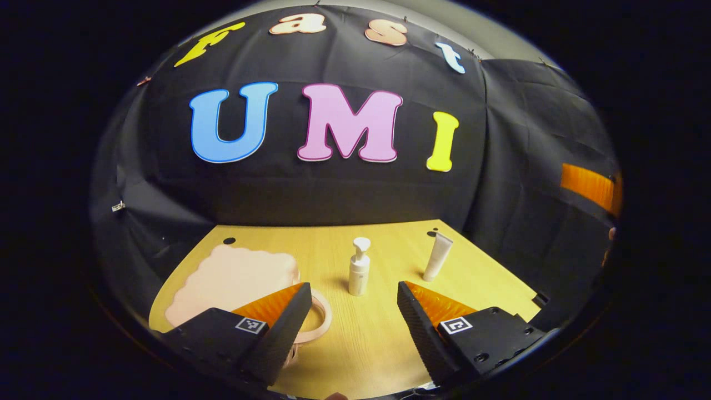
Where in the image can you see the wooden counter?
[382,345]

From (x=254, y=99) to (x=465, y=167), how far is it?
0.936m

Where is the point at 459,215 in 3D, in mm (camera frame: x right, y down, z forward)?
(538, 75, 866)

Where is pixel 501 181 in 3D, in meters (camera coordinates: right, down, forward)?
(0.772, -0.133, 0.739)

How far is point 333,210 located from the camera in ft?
2.255

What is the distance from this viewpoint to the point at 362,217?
2.425ft

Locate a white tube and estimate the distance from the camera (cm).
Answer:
(437,255), 40.4 cm

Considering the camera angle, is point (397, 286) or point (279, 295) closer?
point (279, 295)

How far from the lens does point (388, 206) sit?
74.8 centimetres

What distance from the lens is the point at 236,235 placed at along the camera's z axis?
579 mm

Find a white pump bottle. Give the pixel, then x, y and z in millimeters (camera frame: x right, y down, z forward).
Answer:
(359,266), at (0, 148, 351)

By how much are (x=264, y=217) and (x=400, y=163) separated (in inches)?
22.85

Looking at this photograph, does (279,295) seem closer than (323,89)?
Yes

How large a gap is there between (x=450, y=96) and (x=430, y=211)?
2.086 ft

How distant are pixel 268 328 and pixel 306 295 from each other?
0.065m

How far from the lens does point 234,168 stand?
0.506 metres

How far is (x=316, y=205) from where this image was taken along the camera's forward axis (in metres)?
0.662

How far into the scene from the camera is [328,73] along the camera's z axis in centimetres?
44.5

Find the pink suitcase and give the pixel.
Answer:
(234,278)

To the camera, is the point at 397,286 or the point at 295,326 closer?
the point at 295,326

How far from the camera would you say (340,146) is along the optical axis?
1.866 feet
